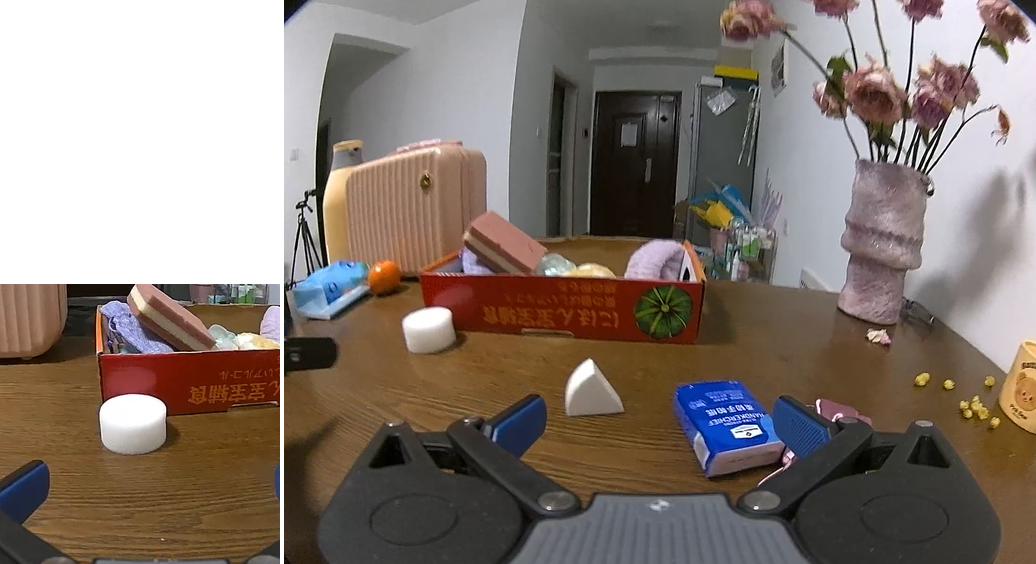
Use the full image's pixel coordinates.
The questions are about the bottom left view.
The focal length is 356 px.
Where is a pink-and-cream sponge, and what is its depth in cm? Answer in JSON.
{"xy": [172, 315], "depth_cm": 37.9}
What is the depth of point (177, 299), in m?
3.089
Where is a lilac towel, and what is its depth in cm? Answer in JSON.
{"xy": [279, 324], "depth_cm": 51.8}
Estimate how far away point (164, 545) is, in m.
0.214
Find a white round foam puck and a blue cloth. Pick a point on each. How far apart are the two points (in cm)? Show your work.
White round foam puck: pixel (132, 424), depth ≈ 30.0 cm
Blue cloth: pixel (130, 330), depth ≈ 40.0 cm
Gap across the image ≈ 9.3 cm
Depth gap = 40.0 - 30.0 = 10.0 cm
Total distance = sqrt(gap across the image^2 + depth gap^2) = sqrt(9.3^2 + 10.0^2) = 13.7 cm
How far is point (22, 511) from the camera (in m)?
0.110
